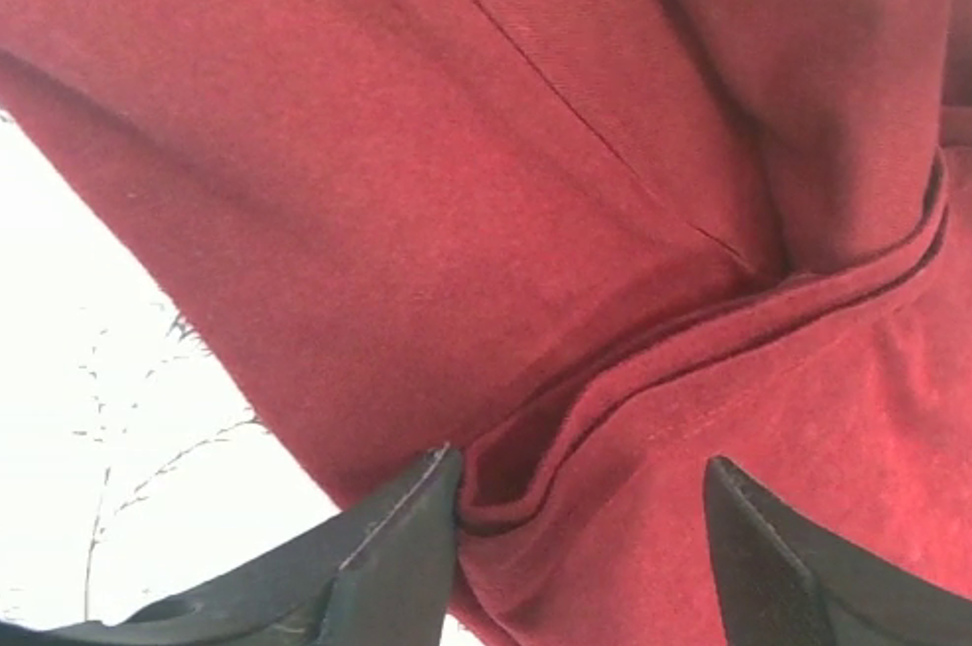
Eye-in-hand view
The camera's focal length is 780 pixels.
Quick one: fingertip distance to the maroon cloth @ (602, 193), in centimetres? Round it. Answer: 6 cm.
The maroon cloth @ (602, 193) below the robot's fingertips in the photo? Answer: No.
